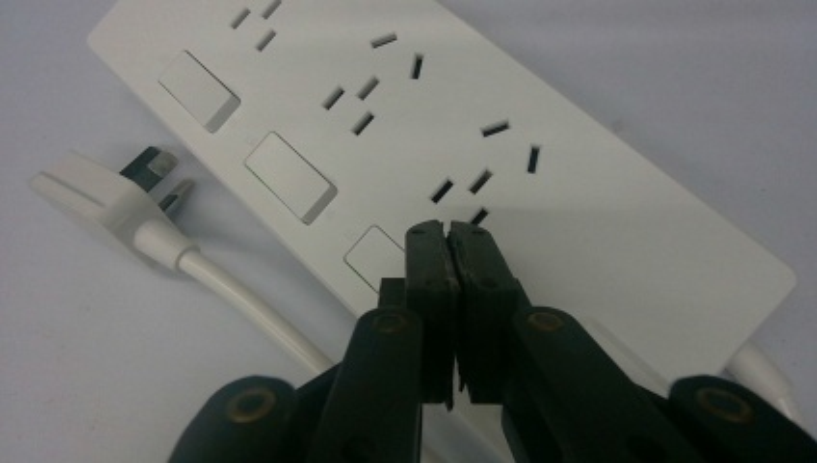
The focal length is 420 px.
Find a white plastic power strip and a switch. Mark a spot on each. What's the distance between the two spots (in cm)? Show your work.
White plastic power strip: at (359, 114), depth ≈ 12.4 cm
Switch: at (199, 91), depth ≈ 13.2 cm
Offset across the image ≈ 5.3 cm
Depth offset = 13.2 - 12.4 = 0.8 cm
Total distance = sqrt(offset across the image^2 + depth offset^2) = sqrt(5.3^2 + 0.8^2) = 5.4 cm
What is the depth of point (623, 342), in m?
0.10
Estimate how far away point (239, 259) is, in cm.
15.1
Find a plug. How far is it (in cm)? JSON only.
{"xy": [103, 197], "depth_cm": 12.3}
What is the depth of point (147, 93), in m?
0.14
